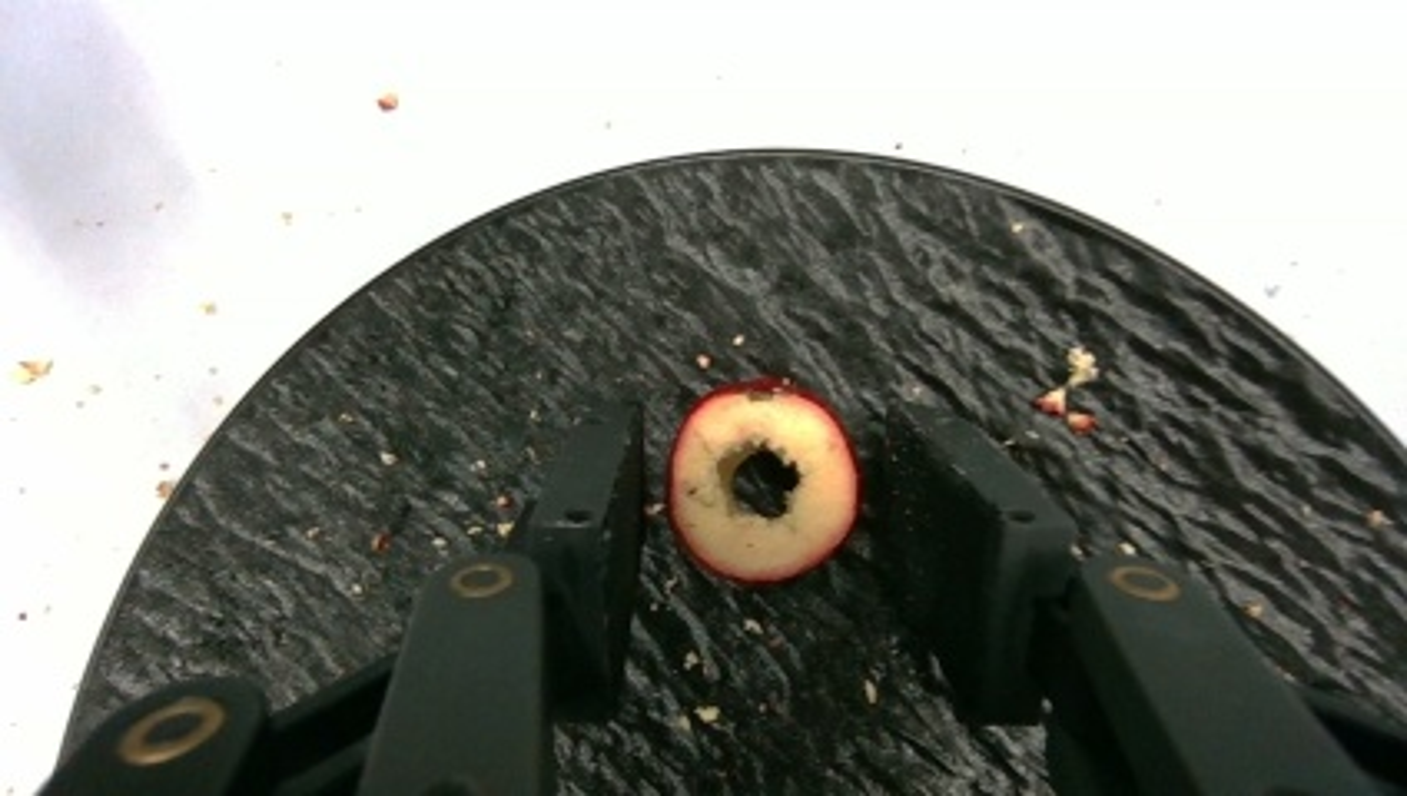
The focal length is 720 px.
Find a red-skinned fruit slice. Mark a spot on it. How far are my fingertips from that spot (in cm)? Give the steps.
Where the fingertips would meet: at (758, 452), depth ≈ 11.2 cm
Red-skinned fruit slice: at (764, 472), depth ≈ 10.3 cm
Ahead = object depth − fingertip depth = 10.3 − 11.2 = -0.9 cm
Right of the fingertips ≈ 0.0 cm
Down from the fingertips ≈ 0.2 cm
Total distance = √(ahead² + right² + down²) = √((-0.9)² + 0.0² + 0.2²) = 0.9 cm
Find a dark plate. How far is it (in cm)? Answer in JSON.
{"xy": [910, 286], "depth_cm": 11.3}
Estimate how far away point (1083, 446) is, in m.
0.108
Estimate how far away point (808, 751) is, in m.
0.110
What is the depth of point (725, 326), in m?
0.118
